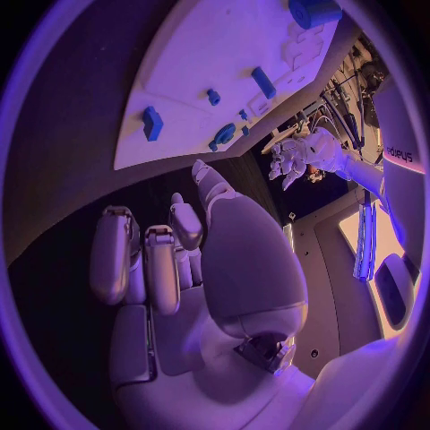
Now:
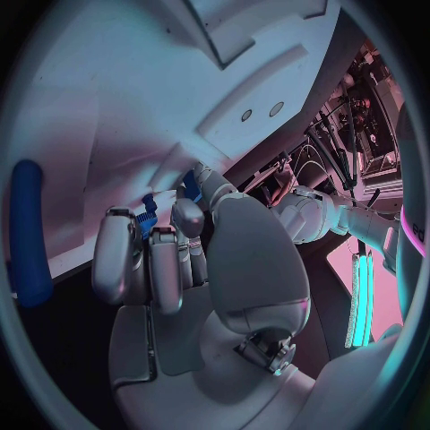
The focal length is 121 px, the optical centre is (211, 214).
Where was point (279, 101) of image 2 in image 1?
[302, 77]
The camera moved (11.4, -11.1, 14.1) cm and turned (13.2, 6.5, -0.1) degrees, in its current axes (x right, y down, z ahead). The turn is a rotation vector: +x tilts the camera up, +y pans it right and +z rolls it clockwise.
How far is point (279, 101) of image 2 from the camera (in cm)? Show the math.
Match in image 1: (302, 77)
Lens distortion: too large to triangulate
Depth by eye: about 9.8 cm
